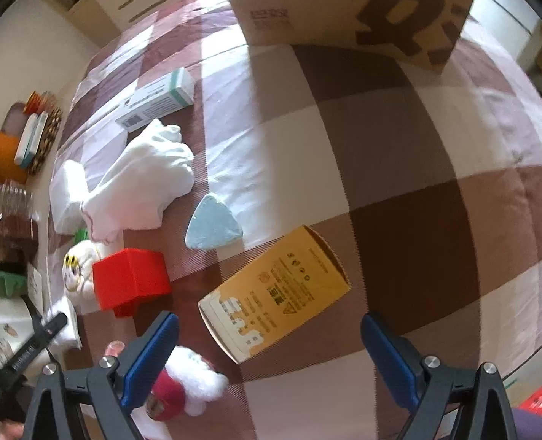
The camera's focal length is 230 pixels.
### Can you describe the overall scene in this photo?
A two-fingered gripper reaches over a surface covered with a brown and cream checked cloth. An orange-tan packet or box lies in front of it, with a pale blue triangular piece, a red block, a crumpled white item and other small objects to the left. Part of a brown cardboard-like container shows at the top.

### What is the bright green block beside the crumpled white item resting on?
The block is red, not green; it's on the checked cloth.

### the red box at pixel x=131, y=280 or the point at pixel x=144, y=183 nearer to camera
The red box

### How far is the yellow box at pixel x=277, y=293 from me, looking through this camera (centimeters)?
12.2cm

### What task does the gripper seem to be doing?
It seems to be reaching to pick up the orange-tan item on the cloth.

